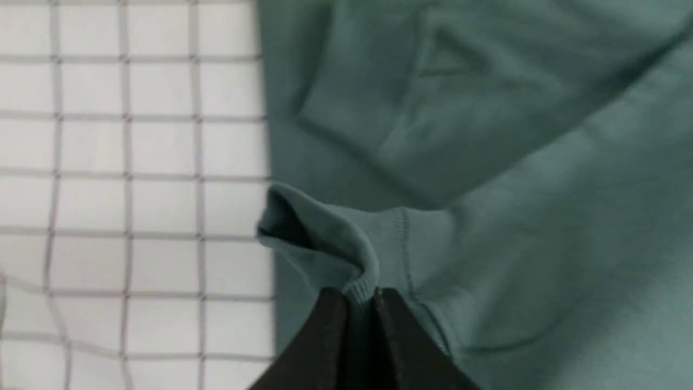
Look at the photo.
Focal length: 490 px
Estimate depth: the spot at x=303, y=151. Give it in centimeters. about 31 cm
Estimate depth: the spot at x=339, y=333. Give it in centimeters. about 9 cm
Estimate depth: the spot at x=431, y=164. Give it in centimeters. about 31 cm
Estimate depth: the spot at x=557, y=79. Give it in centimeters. about 30 cm
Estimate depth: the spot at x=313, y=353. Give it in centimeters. about 8 cm
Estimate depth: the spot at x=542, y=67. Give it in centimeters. about 30 cm
